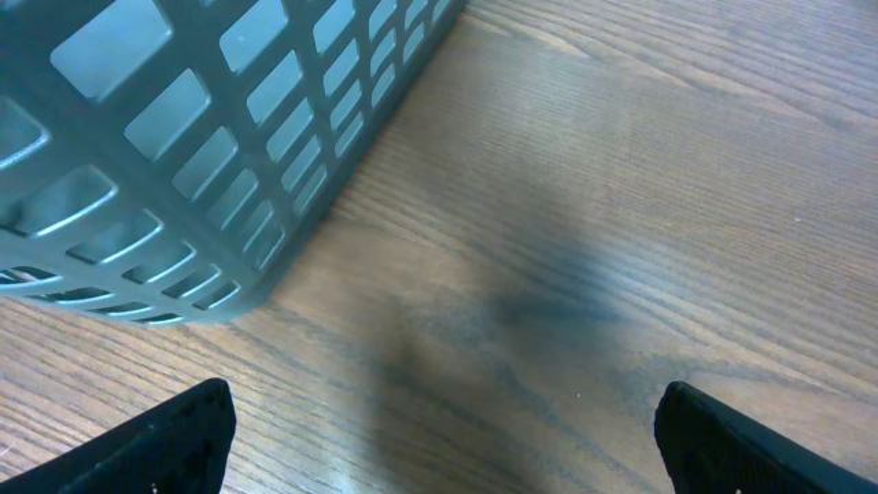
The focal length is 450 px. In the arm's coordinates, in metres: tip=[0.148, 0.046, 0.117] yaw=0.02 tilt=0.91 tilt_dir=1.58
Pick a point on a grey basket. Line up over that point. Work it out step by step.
Grey basket: at (169, 213)
Where the gripper would land: (433, 437)
Offset right in the picture ≈ -0.077 m
Offset up in the picture ≈ 0.052 m
Picture right, in the arm's axes = (cos(yaw), sin(yaw)) = (cos(0.02), sin(0.02)) = (1.000, 0.020)
Picture up, in the arm's axes = (-sin(yaw), cos(yaw)) = (-0.020, 1.000)
Move = offset right * picture right + offset up * picture up = -0.077 * (1.000, 0.020) + 0.052 * (-0.020, 1.000) = (-0.078, 0.050) m
Goal = tip + move = (0.148, 0.046) + (-0.078, 0.050) = (0.070, 0.096) m
Length of the move = sqrt((-0.078)^2 + 0.050^2) = 0.093 m
Lined up to begin with (within 0.02 m)? 0.093 >= 0.02, so no
